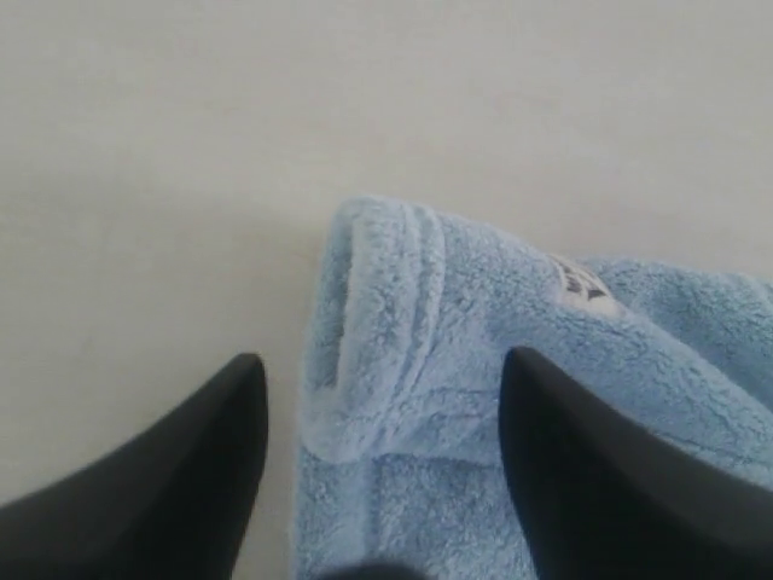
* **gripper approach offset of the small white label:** 3.6 centimetres
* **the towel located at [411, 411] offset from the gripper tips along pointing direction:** 1.9 centimetres
